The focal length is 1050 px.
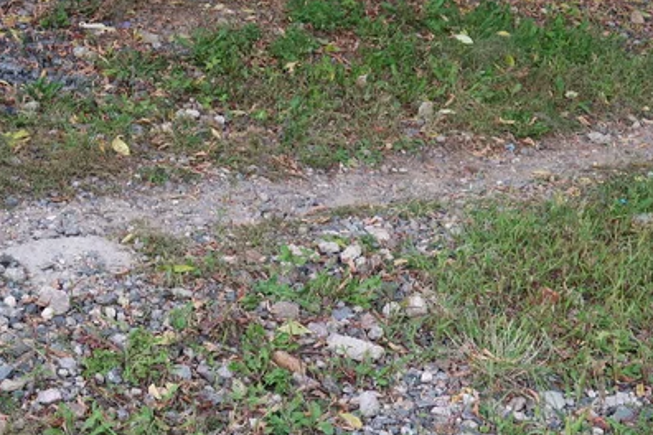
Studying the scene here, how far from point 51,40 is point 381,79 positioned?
74.7 inches

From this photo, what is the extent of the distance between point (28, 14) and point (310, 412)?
12.5 ft

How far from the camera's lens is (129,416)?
3401mm

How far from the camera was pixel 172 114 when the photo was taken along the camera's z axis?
18.2 ft

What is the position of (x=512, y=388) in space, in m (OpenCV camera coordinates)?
(0.65, 0.60, 3.65)

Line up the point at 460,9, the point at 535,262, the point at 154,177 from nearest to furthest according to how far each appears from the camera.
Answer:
the point at 535,262 < the point at 154,177 < the point at 460,9

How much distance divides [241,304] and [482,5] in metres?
3.84

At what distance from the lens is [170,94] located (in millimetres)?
5697

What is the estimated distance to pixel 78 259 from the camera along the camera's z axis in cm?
422

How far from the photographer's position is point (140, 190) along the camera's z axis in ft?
16.2

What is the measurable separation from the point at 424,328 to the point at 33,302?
145cm

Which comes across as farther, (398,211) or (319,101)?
(319,101)

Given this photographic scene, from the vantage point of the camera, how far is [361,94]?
590 cm

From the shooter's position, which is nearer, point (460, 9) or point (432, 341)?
point (432, 341)

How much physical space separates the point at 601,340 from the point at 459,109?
7.78 ft

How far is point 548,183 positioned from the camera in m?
5.34

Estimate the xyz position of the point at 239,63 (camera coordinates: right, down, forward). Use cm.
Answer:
(-49, -87, 597)

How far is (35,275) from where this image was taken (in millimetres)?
4068

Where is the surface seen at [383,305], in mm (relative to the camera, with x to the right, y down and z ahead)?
(222, 344, 4090)

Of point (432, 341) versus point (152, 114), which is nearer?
point (432, 341)

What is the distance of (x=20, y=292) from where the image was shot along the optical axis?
156 inches

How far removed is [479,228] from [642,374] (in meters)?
1.11

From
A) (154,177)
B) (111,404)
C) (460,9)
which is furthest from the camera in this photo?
(460,9)
